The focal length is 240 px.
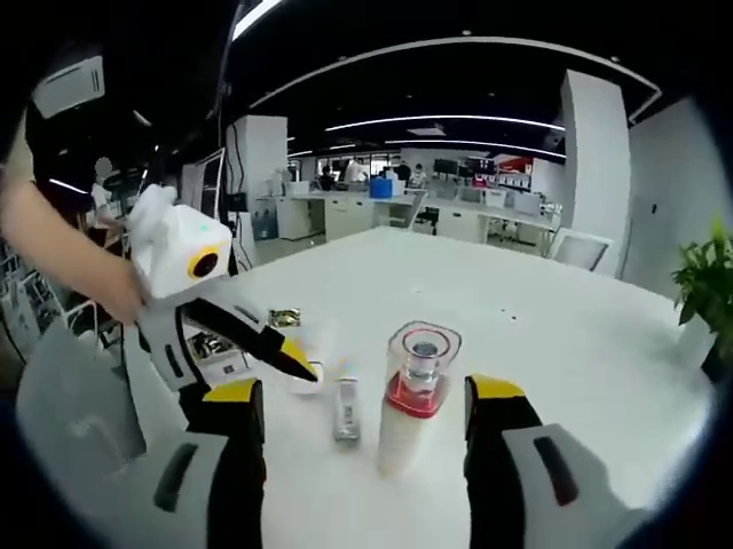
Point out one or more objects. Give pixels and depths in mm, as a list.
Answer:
- small tube (346,411): 229 mm

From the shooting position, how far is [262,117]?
3.834m

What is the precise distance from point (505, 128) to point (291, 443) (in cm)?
604.1

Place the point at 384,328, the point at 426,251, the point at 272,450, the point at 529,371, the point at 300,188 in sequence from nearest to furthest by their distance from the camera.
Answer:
the point at 272,450 → the point at 529,371 → the point at 384,328 → the point at 426,251 → the point at 300,188

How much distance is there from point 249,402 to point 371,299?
1.498 ft

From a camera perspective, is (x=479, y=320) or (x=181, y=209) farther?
(x=479, y=320)

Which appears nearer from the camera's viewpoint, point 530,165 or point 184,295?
point 184,295

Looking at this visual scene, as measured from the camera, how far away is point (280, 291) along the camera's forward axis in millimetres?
571

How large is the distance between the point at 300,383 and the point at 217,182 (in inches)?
22.86

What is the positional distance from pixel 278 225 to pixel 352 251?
11.472ft

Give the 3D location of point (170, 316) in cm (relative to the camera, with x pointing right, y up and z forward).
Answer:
(-14.2, -3.1, 13.4)

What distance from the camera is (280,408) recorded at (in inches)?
10.11

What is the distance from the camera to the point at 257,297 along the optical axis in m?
0.533

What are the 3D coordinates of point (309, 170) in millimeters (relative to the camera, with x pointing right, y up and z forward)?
(-1324, 2564, 5476)

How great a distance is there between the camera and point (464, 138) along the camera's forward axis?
4.676m

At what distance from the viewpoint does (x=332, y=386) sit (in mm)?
300

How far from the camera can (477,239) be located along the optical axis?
225.8cm

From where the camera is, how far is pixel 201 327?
0.580 ft
